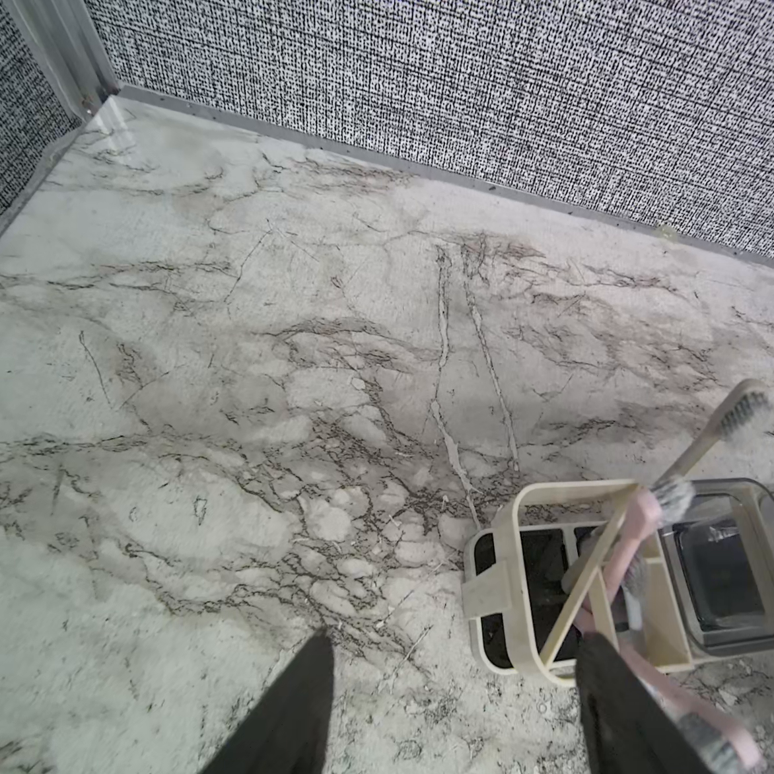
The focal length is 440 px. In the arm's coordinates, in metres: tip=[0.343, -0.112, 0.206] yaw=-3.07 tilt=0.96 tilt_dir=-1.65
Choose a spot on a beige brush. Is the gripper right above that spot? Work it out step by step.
Beige brush: at (740, 416)
Spot straight below the gripper: (383, 651)
Error right in the picture ≈ 0.104 m
Error up in the picture ≈ 0.067 m
Picture right, in the arm's axes = (cos(yaw), sin(yaw)) = (cos(-3.07), sin(-3.07)) = (-0.997, -0.072)
Picture up, in the arm's axes = (-sin(yaw), cos(yaw)) = (0.072, -0.997)
Move = error right · picture right + error up · picture up = 0.104 · (-0.997, -0.072) + 0.067 · (0.072, -0.997) = (-0.099, -0.074) m
Goal = tip + move = (0.343, -0.112) + (-0.099, -0.074) = (0.244, -0.186) m
Distance to move = √((-0.099)² + (-0.074)²) = 0.124 m
Lined up (within 0.02 m)? 0.124 ≥ 0.02, so no
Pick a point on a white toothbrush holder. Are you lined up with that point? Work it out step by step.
White toothbrush holder: at (491, 591)
Spot straight below the gripper: (383, 651)
Error right in the picture ≈ 0.047 m
Error up in the picture ≈ 0.025 m
Picture right, in the arm's axes = (cos(yaw), sin(yaw)) = (cos(-3.07), sin(-3.07)) = (-0.997, -0.072)
Picture up, in the arm's axes = (-sin(yaw), cos(yaw)) = (0.072, -0.997)
Move = error right · picture right + error up · picture up = 0.047 · (-0.997, -0.072) + 0.025 · (0.072, -0.997) = (-0.045, -0.028) m
Goal = tip + move = (0.343, -0.112) + (-0.045, -0.028) = (0.298, -0.140) m
Distance to move = √((-0.045)² + (-0.028)²) = 0.053 m
Lined up (within 0.02 m)? 0.053 ≥ 0.02, so no
